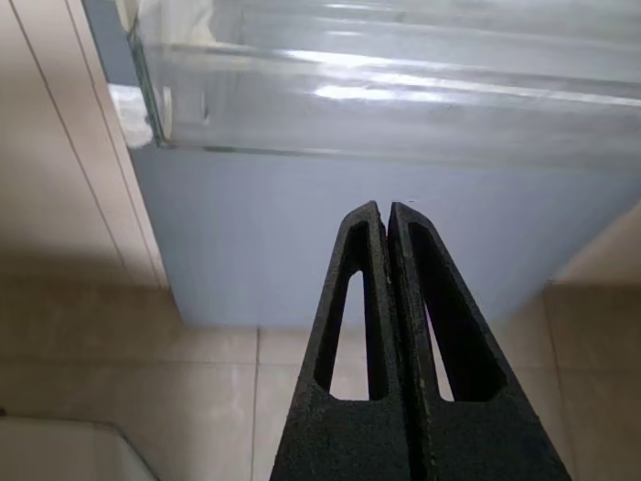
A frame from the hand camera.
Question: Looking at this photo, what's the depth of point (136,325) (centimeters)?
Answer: ~112.7 cm

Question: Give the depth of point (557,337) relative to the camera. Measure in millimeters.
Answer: ~1175 mm

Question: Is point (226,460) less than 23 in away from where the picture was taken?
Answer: No

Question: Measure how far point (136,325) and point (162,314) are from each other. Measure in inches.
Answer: ~2.0 in

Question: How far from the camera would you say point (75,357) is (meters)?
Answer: ~1.096 m

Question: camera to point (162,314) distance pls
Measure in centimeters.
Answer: ~113.5 cm

